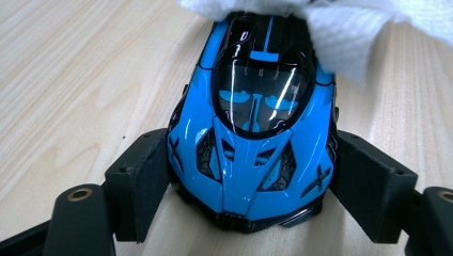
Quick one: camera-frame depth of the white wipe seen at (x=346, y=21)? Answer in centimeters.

Roughly 8.8 cm from the viewpoint.

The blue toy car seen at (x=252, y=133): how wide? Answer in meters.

Around 0.060 m, I'd say.

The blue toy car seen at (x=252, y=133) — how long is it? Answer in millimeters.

About 85 mm.

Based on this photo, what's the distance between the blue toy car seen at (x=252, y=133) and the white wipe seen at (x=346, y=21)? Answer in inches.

Straight line: 2.2 in.

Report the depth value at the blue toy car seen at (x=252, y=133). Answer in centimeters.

That's 8.4 cm.

